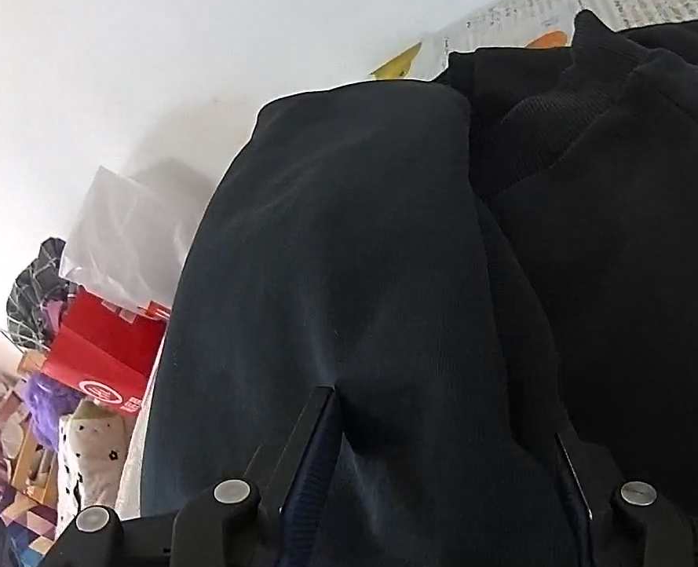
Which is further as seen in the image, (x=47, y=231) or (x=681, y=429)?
(x=47, y=231)

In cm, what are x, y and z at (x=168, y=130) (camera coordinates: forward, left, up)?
(57.5, 23.9, 19.2)

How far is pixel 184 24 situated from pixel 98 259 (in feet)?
1.108

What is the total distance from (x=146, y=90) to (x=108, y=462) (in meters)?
0.872

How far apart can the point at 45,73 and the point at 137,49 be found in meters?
0.181

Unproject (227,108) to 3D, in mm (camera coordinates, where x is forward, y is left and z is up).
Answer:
(529, 147, 200)

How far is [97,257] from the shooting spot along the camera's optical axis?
61.3cm

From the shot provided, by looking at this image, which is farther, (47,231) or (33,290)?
(47,231)

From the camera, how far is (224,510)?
0.075m

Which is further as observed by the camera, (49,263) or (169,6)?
(49,263)

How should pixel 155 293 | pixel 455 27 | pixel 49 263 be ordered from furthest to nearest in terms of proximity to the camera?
pixel 49 263
pixel 155 293
pixel 455 27

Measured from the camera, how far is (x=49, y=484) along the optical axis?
4.372 ft

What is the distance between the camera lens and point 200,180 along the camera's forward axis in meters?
0.637

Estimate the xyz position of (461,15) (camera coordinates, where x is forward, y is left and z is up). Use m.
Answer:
(0.379, -0.092, 0.241)

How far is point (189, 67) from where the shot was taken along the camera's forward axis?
1.607ft

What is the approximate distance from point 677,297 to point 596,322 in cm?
2.6

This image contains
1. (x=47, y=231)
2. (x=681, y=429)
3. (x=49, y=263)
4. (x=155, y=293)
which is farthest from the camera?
(x=47, y=231)

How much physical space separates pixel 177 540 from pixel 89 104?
2.140ft

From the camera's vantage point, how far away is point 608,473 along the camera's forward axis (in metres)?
0.077

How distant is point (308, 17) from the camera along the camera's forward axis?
41.7cm

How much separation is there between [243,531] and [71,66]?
0.643 meters

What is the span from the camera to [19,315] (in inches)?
27.16

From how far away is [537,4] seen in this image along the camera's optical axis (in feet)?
0.995
